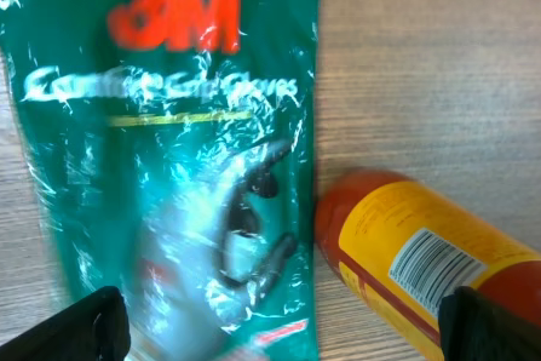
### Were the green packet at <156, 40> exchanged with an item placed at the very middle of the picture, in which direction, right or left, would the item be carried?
left

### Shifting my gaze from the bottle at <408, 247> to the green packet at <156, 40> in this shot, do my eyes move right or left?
left

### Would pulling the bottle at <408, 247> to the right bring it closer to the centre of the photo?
no

